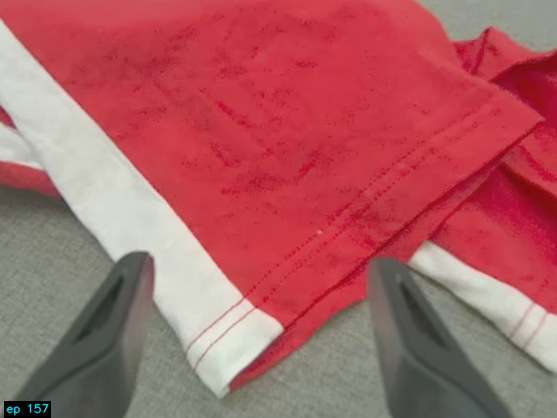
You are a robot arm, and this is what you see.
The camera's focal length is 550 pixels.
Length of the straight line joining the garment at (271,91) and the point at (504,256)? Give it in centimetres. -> 9.8 cm
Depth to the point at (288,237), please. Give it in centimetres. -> 18.1 cm
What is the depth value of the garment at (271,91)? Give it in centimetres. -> 19.9 cm
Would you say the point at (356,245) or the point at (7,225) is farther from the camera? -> the point at (7,225)
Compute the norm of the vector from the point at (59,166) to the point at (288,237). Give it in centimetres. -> 9.1 cm
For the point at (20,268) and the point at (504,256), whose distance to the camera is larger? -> the point at (20,268)
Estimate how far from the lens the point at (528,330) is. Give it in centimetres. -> 16.3 cm
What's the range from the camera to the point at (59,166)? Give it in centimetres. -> 20.1 cm
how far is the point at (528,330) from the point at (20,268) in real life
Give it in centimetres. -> 18.4 cm
